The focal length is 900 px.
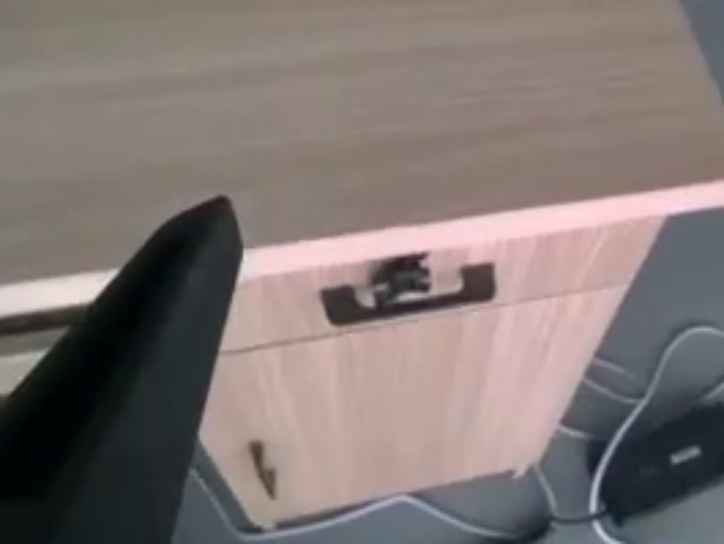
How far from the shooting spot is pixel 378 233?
18.58 inches

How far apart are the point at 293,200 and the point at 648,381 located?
2.987 feet

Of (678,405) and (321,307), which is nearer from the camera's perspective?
(321,307)

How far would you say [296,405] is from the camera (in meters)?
0.70

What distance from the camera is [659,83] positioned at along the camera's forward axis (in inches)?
20.52

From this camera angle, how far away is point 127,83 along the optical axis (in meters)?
0.52

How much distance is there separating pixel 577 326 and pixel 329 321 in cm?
19.9

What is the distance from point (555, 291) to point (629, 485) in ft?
2.08

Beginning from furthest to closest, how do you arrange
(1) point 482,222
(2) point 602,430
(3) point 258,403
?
(2) point 602,430 → (3) point 258,403 → (1) point 482,222

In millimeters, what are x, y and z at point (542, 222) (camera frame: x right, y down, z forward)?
(101, -27, 485)

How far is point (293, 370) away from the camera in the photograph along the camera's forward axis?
634 millimetres

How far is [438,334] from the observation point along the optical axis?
24.72 inches

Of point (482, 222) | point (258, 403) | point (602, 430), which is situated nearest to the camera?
point (482, 222)

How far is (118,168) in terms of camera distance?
49.5cm

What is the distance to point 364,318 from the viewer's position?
54.4 centimetres

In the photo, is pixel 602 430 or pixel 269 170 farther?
pixel 602 430

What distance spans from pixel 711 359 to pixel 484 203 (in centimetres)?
92.1

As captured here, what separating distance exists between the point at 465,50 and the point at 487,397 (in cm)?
33.6

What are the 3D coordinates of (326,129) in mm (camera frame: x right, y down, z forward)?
(-18, -79, 505)

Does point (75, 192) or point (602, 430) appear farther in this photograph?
point (602, 430)

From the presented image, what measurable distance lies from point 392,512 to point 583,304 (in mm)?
588

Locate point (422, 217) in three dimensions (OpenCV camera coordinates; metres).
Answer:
(0.033, -0.029, 0.474)

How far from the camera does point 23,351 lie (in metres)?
0.56
